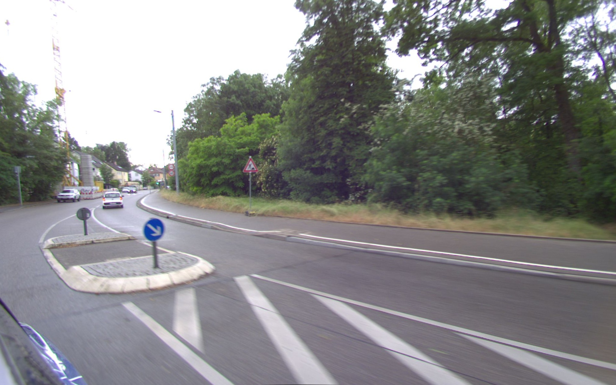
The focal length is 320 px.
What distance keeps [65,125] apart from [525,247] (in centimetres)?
6117

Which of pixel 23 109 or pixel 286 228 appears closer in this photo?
pixel 286 228

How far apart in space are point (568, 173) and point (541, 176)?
1148 millimetres

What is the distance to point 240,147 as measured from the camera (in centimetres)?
2554

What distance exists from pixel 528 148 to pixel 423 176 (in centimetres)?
750

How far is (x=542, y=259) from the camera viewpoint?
6.46m

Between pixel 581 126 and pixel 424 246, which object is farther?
pixel 581 126

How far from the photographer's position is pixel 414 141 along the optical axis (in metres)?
14.0

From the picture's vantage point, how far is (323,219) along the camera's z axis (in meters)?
13.7

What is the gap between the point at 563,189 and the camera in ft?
53.5

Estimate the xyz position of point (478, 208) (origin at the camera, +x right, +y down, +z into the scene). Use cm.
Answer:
(674, 65, 1231)

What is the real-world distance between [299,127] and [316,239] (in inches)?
500

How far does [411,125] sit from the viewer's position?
44.6 feet

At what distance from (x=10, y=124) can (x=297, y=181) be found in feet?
111

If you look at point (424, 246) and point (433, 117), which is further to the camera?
point (433, 117)

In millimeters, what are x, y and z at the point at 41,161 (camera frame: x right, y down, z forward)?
(-32368, -3597, 39642)

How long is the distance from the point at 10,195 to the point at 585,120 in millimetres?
48437

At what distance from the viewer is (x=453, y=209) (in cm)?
1274

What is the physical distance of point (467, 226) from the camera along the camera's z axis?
32.9 ft

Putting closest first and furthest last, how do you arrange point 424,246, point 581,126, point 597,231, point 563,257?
point 563,257
point 424,246
point 597,231
point 581,126

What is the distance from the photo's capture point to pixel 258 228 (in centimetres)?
1299

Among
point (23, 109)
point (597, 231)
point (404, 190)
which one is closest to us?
point (597, 231)

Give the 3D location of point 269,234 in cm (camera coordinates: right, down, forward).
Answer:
(-117, 146, 1120)
